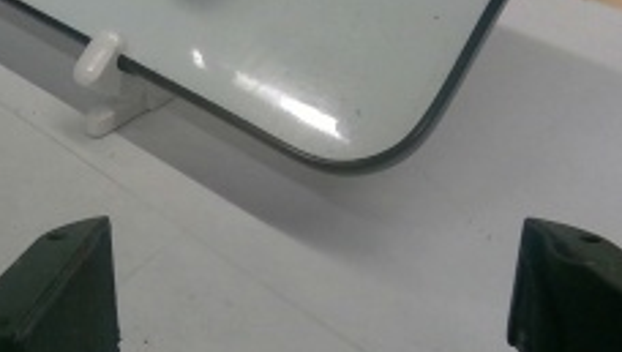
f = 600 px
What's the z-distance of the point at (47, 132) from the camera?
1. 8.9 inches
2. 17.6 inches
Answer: 1.
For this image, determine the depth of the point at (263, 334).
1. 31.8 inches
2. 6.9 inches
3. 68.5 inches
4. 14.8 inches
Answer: 2.
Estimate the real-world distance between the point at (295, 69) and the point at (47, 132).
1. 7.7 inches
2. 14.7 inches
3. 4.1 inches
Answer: 3.
